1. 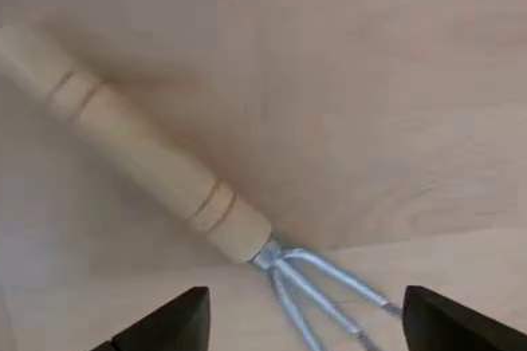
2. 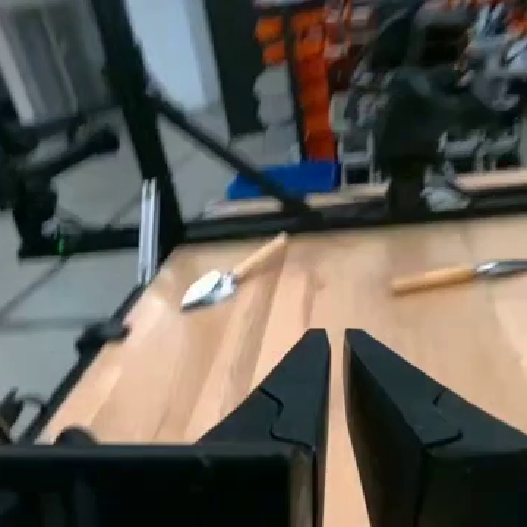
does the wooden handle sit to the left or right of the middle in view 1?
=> left
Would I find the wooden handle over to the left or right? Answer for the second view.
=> right
